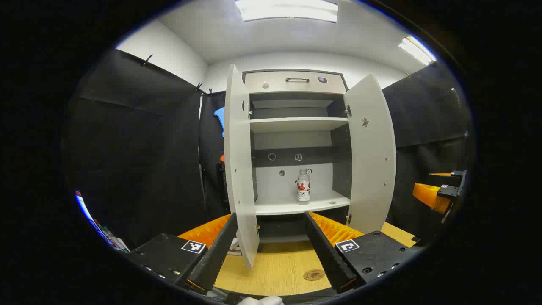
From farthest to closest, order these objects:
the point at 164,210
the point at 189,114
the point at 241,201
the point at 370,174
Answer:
1. the point at 189,114
2. the point at 164,210
3. the point at 370,174
4. the point at 241,201

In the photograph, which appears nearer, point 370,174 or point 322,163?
point 370,174

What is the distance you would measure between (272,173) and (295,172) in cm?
14.0

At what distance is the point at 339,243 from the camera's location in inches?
2.72

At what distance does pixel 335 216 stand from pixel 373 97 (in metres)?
0.720

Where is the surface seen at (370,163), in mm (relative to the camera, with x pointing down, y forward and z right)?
(40, 393, 366)

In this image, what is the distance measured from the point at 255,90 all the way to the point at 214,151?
73.7cm

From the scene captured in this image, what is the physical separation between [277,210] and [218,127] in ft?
3.024

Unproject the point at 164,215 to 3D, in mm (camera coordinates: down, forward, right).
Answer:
(472, 603, -708)

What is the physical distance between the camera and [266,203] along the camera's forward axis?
641mm

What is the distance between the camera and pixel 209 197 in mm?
1052

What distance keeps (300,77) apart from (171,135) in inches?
35.58

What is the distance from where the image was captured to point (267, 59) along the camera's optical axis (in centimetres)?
147.2

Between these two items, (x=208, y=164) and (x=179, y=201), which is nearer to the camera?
(x=179, y=201)

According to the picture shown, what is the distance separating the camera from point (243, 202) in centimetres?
35.5

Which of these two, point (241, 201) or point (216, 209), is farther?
point (216, 209)

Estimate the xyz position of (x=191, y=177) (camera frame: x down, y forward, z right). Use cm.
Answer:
(21.3, 93.4, -63.0)

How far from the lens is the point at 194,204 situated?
913 millimetres

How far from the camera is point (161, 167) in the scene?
66.4cm

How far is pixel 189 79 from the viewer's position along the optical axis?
124.0 cm

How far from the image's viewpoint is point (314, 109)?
0.780 metres

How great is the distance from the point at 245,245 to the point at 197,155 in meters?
0.958

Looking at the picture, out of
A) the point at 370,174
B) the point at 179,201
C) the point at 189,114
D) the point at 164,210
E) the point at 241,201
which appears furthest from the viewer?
the point at 189,114
